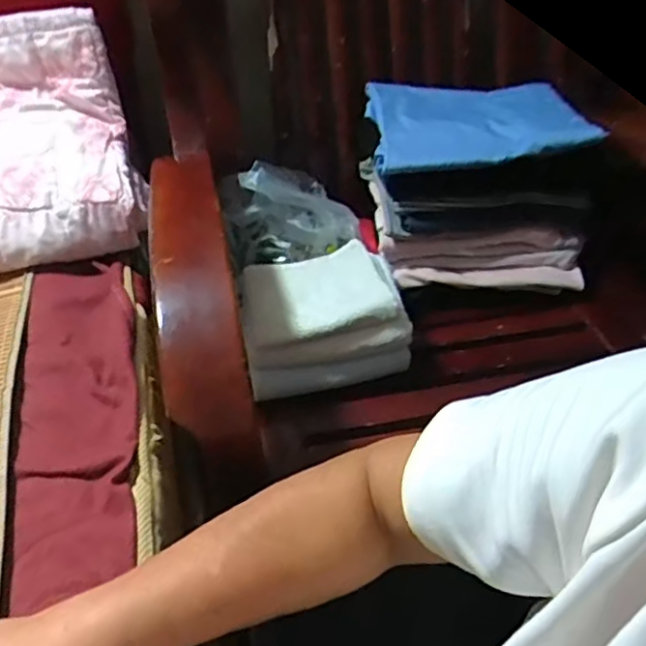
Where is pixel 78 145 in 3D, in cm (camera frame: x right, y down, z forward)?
(-29.0, -21.1, 77.4)

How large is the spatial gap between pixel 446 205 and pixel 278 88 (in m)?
0.33

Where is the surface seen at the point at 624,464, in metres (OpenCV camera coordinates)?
(0.120, 0.056, 0.259)

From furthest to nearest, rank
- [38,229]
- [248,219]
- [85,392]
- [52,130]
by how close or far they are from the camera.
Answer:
1. [248,219]
2. [52,130]
3. [38,229]
4. [85,392]

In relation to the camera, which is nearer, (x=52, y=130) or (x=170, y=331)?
(x=170, y=331)

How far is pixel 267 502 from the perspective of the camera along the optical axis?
426mm

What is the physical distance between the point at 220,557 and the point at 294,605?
0.197ft

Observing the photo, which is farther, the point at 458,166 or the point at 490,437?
the point at 458,166

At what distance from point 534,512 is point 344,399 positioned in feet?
1.52

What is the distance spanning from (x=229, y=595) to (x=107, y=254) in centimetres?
48.4

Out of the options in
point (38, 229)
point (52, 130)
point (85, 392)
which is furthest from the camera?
point (52, 130)

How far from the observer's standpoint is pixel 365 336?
0.74m

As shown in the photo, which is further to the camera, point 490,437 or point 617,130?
point 617,130

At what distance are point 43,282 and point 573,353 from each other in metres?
0.68

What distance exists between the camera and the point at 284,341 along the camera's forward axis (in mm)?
732

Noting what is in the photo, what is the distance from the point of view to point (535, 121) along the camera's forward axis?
2.810ft

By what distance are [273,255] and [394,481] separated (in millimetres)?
577

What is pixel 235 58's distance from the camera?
3.071ft

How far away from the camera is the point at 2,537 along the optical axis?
0.51 metres

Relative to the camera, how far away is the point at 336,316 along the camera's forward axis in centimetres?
73.4

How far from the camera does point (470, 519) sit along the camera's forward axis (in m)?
0.36

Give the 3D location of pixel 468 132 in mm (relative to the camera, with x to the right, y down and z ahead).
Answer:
(189, -247, 849)

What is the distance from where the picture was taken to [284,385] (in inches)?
29.56
